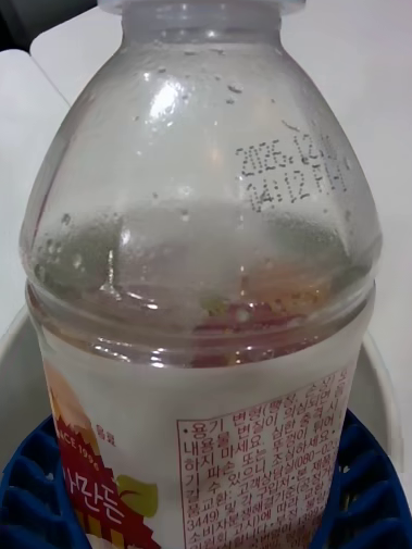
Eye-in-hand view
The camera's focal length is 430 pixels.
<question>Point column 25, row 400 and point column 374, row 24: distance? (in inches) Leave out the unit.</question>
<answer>28.3</answer>
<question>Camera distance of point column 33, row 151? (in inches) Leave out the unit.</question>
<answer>22.7</answer>
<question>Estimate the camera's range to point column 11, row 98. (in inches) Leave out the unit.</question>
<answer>24.4</answer>
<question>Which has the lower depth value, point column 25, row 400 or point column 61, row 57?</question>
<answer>point column 25, row 400</answer>
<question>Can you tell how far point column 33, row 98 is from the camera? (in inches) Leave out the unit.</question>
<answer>24.5</answer>
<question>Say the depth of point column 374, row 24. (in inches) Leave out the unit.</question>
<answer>25.9</answer>
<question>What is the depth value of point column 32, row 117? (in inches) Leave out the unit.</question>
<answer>23.8</answer>
